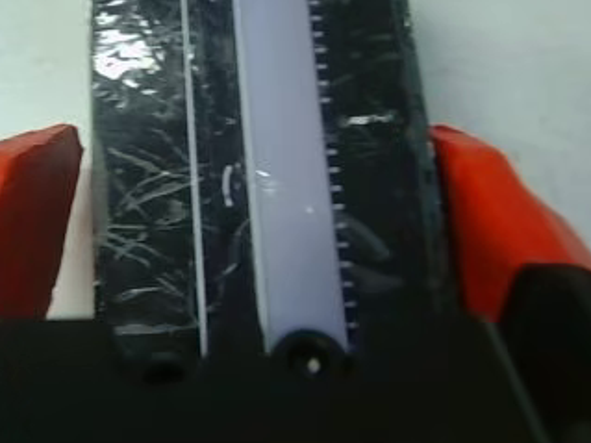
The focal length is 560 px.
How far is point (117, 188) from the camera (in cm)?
10.1
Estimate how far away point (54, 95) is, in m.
0.15
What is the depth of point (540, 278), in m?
0.07
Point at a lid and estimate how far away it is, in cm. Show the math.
Position in the image: (254, 136)
Edge pixels: (96, 136), (423, 100)
Size in pixels = √((423 - 96)² + (136 - 100)²) = 329 px
True size ≈ 6.0 cm
Distance = focal length × true size / size in pixels = 560 × 6.0 / 329 = 10.2 cm
